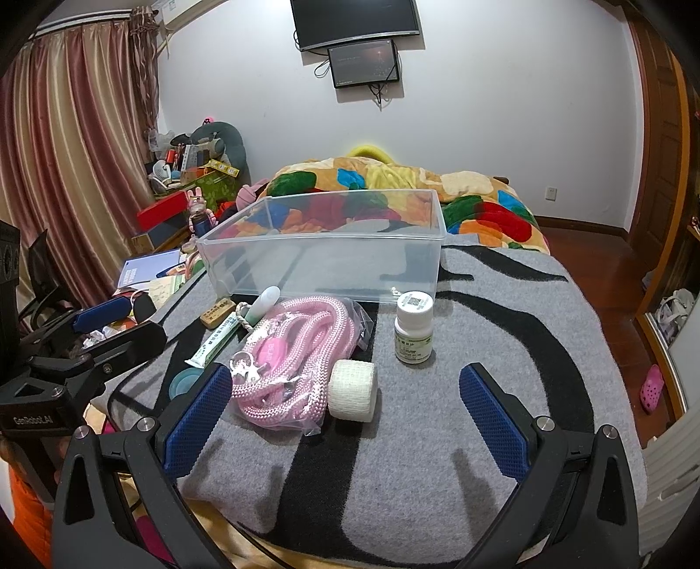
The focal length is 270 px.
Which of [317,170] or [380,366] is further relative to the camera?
[317,170]

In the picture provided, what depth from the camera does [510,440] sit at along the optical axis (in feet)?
0.20

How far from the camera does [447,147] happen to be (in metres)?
1.44

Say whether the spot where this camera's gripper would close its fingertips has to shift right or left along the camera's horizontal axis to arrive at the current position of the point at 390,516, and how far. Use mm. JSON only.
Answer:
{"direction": "right", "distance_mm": 24}

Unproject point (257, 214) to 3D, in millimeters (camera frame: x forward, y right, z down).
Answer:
(369, -126, -110)

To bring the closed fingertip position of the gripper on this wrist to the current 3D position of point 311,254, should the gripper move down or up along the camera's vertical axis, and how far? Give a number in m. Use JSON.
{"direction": "up", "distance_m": 0.069}

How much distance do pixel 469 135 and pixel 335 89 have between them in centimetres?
87.8

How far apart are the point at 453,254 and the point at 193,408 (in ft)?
1.04

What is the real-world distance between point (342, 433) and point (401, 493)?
2.17 inches

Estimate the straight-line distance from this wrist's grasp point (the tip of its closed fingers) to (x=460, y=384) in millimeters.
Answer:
56

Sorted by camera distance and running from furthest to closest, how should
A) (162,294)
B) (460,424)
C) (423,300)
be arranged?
(162,294) > (423,300) > (460,424)

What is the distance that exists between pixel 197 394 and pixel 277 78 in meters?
1.94

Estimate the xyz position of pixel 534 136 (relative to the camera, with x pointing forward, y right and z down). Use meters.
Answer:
(1.198, 1.234, -0.995)

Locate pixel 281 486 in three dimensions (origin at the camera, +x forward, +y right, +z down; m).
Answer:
(0.124, -0.036, 0.114)

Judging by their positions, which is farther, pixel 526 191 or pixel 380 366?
pixel 526 191

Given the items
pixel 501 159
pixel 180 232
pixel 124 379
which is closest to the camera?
pixel 124 379

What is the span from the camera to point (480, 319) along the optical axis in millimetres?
218

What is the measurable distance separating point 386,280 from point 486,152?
5.516 feet

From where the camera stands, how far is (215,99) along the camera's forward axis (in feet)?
4.75

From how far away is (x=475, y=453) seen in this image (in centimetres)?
12.4

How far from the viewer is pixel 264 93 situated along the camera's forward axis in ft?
4.62

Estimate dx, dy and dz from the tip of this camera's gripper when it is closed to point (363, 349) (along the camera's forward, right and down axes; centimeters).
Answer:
(8.3, 1.5, 1.1)

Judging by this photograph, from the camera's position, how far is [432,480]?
0.384ft

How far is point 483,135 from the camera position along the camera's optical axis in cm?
131.7

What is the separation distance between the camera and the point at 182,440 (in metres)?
0.06

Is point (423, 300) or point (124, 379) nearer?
point (423, 300)

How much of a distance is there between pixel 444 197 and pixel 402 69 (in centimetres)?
111.2
